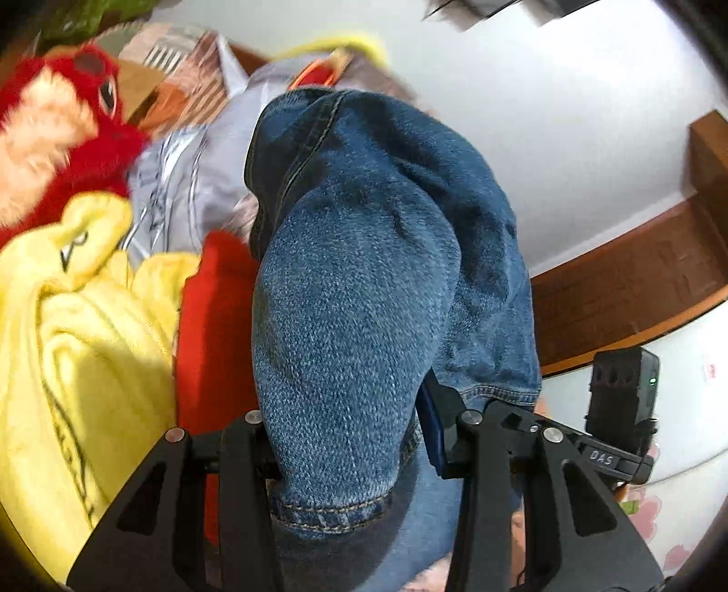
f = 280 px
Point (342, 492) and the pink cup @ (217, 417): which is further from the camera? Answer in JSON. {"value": null}
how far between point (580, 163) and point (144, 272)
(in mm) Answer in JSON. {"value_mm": 1880}
